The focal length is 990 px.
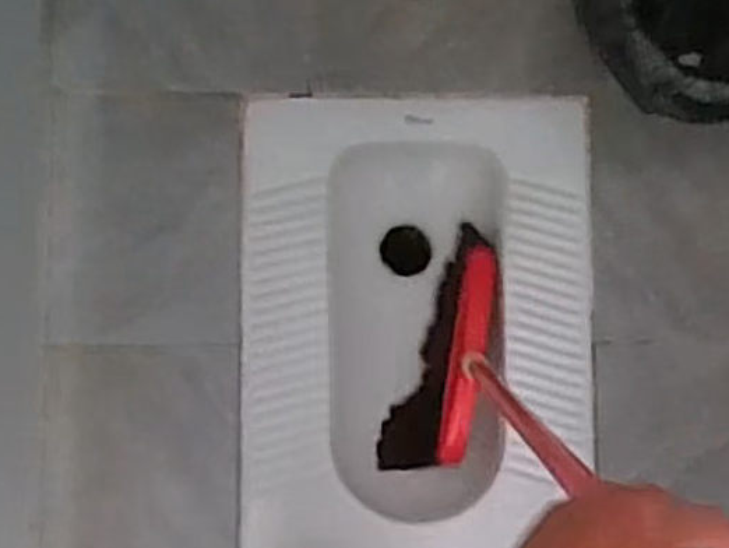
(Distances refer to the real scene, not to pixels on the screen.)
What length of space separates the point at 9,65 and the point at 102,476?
19.60 inches

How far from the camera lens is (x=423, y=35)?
4.464ft

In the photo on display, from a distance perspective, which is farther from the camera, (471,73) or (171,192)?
(471,73)

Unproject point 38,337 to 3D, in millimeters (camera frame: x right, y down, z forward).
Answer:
(-385, 75, 1180)

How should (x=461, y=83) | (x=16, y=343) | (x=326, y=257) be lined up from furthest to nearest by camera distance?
(x=461, y=83) > (x=326, y=257) > (x=16, y=343)

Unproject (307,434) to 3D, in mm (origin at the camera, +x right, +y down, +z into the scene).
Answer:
(-72, 205, 1270)

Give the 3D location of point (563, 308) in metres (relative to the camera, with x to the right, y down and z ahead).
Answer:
(0.249, 0.043, 1.228)

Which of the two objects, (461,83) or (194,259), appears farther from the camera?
(461,83)

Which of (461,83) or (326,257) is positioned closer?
(326,257)

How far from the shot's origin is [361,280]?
53.79 inches

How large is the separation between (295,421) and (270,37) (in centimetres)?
50.3

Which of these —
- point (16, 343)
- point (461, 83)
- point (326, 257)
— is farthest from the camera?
point (461, 83)

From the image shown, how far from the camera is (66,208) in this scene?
3.943 ft

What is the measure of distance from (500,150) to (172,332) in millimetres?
473

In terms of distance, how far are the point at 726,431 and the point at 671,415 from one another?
0.258 ft

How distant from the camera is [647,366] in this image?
1.290 meters

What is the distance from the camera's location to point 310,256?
127.8cm

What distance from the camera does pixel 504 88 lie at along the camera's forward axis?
140.7cm

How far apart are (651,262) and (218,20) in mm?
646

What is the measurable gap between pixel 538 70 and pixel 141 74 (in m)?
0.549

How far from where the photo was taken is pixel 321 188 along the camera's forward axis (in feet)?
4.136

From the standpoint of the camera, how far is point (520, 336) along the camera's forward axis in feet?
4.081

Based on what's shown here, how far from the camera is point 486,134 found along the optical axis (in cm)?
125.9
